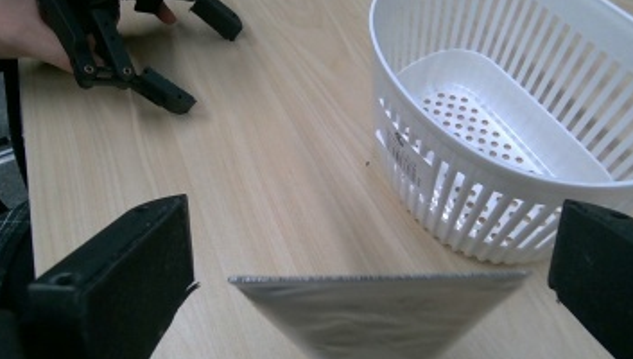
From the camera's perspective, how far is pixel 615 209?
140 mm

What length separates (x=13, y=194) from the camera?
3.646ft

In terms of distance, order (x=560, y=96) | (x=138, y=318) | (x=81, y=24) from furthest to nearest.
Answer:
(x=81, y=24) → (x=560, y=96) → (x=138, y=318)

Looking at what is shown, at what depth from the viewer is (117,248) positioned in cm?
6.6

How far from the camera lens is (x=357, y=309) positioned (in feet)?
0.289

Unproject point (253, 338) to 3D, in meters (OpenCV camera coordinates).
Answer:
(-0.034, 0.086, 0.213)

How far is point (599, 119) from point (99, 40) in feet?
1.023

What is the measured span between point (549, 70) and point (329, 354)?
204 millimetres

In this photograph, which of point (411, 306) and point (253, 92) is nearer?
point (411, 306)

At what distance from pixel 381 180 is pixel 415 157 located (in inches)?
3.00

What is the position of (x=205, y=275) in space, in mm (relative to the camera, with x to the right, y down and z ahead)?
(-66, 57, 234)

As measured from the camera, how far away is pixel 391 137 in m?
0.196

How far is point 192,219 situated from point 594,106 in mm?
243

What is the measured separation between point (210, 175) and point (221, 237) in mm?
49

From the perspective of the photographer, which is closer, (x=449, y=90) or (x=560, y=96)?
(x=560, y=96)

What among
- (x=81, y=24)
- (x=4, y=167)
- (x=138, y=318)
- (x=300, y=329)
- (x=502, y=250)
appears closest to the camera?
(x=138, y=318)

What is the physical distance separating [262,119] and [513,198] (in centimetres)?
19.2

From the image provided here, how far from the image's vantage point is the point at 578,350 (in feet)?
0.631

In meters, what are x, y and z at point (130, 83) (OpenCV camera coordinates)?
(-0.127, -0.066, 0.271)

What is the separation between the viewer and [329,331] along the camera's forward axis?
0.096 m

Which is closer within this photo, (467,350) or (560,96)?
(467,350)

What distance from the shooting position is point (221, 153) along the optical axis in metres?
0.280

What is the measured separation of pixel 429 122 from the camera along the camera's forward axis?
0.498 ft
